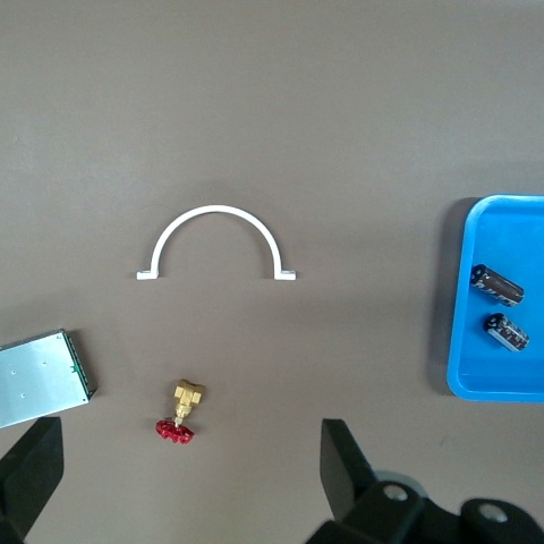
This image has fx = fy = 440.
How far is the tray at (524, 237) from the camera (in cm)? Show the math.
Actual span ≈ 26.2 cm
Opposite edges: (512, 195), (512, 400)
Apparent span = 400 - 195 = 205 px
Distance = focal length * actual span / apparent span = 440 * 26.2 / 205 = 56.2 cm
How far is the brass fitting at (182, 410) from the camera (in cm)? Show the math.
Actual span ≈ 6.0 cm
Opposite edges: (177, 427), (191, 384)
Apparent span = sqrt((191 - 177)^2 + (427 - 384)^2) = 45 px
Distance = focal length * actual span / apparent span = 440 * 6.0 / 45 = 58.7 cm
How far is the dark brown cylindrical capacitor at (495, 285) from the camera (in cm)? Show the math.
Actual span ≈ 6.8 cm
Opposite edges: (471, 271), (520, 300)
Apparent span = sqrt((520 - 471)^2 + (300 - 271)^2) = 57 px
Distance = focal length * actual span / apparent span = 440 * 6.8 / 57 = 52.5 cm
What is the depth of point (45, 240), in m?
0.57
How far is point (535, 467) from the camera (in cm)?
61.2
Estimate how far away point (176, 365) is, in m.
0.59
